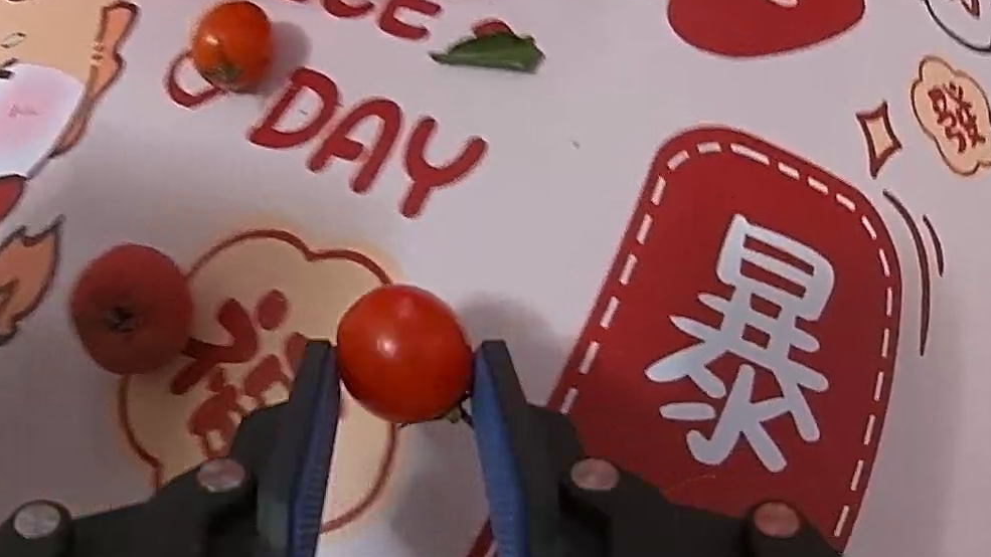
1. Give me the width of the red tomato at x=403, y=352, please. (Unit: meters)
The width of the red tomato at x=403, y=352 is 0.026 m.
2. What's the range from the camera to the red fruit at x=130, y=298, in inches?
The red fruit at x=130, y=298 lies at roughly 5.5 in from the camera.
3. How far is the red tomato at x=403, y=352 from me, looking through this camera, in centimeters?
From the lens, the red tomato at x=403, y=352 is about 11.0 cm away.
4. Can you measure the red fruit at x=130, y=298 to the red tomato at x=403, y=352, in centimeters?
The actual distance between the red fruit at x=130, y=298 and the red tomato at x=403, y=352 is close to 7.3 cm.
